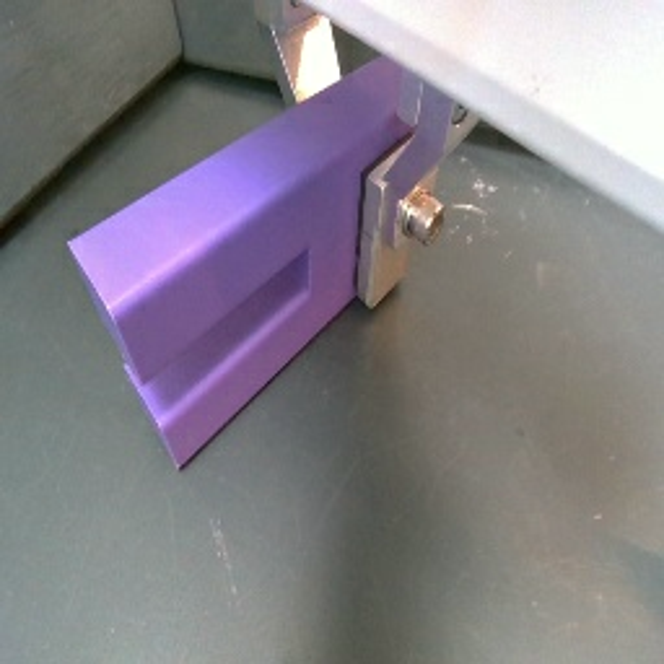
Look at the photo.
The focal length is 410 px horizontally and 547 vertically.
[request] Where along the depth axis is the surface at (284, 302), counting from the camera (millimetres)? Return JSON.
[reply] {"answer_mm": 133}
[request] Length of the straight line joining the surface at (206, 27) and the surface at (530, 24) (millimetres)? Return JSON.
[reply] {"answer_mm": 221}
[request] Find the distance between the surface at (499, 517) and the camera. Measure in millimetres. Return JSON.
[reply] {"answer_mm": 107}
